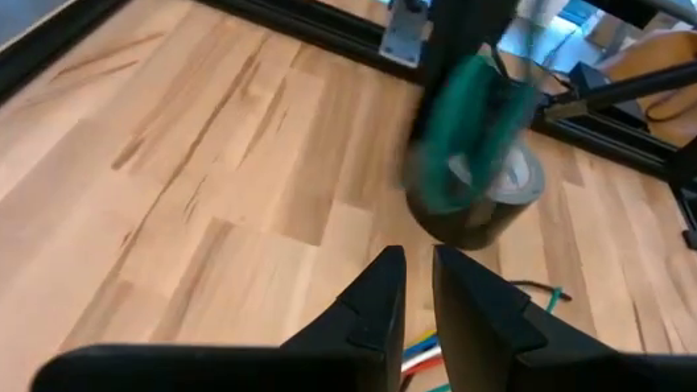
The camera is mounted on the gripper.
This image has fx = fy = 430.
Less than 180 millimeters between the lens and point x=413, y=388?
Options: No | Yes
No
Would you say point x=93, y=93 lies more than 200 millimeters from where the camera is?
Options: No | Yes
Yes
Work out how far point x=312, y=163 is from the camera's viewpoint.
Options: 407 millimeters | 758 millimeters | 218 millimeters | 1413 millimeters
407 millimeters
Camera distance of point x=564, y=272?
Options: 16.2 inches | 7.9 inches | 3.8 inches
16.2 inches
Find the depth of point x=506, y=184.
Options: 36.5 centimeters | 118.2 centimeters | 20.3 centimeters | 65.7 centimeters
36.5 centimeters
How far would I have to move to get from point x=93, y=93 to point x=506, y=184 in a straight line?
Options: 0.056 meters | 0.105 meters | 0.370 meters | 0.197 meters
0.370 meters
